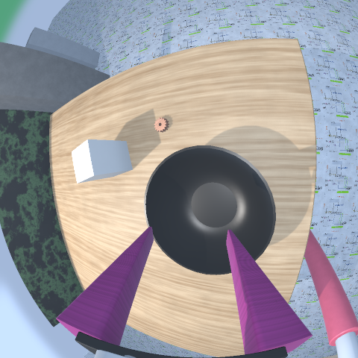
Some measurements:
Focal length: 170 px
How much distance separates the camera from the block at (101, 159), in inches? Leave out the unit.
9.5
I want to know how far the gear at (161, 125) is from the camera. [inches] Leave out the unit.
10.1
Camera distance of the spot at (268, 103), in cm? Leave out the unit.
19.1
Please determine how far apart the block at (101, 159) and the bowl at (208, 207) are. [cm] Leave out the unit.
18.0
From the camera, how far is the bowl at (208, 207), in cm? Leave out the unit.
24.6
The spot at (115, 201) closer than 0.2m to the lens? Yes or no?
No.
